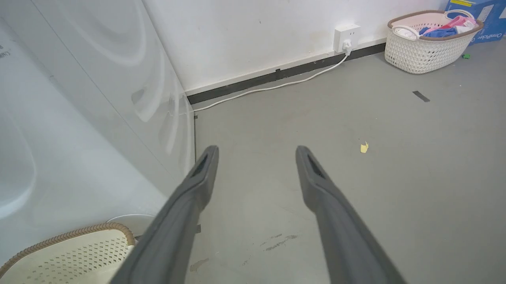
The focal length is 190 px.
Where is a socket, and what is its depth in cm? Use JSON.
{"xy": [346, 32], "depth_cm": 74.7}
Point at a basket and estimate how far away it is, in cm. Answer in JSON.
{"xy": [419, 55], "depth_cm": 68.0}
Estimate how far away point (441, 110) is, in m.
0.60
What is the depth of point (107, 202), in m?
0.34
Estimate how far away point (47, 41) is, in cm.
18.6
